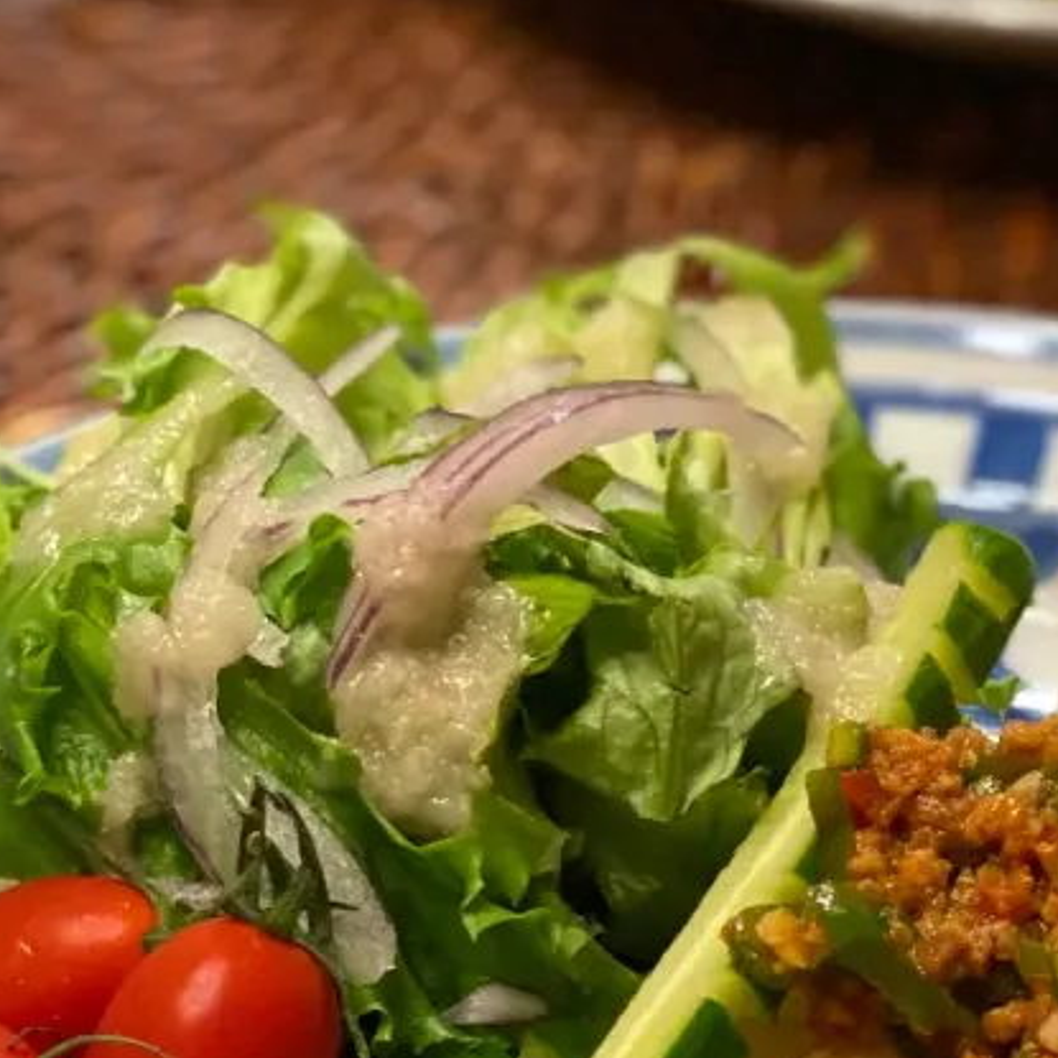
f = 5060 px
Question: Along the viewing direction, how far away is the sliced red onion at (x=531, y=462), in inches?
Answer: Around 19.9in.

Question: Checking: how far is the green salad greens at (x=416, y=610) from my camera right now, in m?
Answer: It's roughly 0.500m from the lens.

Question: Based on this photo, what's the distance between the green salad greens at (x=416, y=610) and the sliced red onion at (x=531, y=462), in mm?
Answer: Estimated: 20mm.

